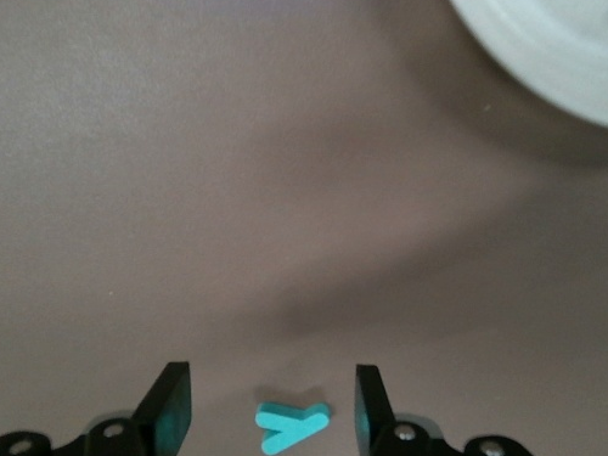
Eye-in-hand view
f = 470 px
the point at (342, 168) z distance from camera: 18.8cm.
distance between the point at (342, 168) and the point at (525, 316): 10.3cm.
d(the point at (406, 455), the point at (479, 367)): 11.8cm.
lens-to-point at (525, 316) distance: 20.3cm.
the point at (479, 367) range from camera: 21.1cm.
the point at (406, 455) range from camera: 10.7cm.
